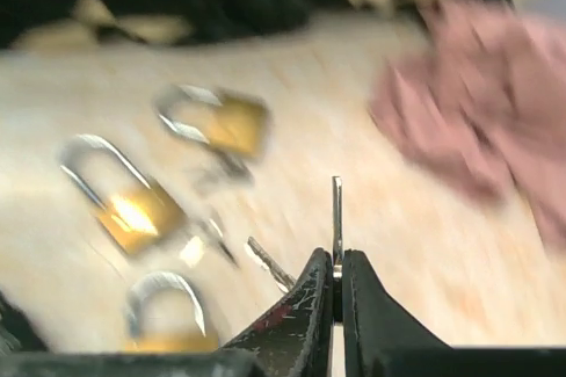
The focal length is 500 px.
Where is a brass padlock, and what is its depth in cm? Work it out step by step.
Location: (140, 215)
Opposite edges: (95, 210), (139, 172)
Span in the image = sqrt((139 - 95)^2 + (210 - 172)^2) = 58 px
True span ≈ 4.9 cm
Depth = focal length * true span / span in the image = 500 * 4.9 / 58 = 42.2 cm
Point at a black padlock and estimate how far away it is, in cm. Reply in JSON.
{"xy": [7, 336], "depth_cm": 32.6}
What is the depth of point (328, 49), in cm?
60.0
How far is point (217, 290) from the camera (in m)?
0.408
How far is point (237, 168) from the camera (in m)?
0.474
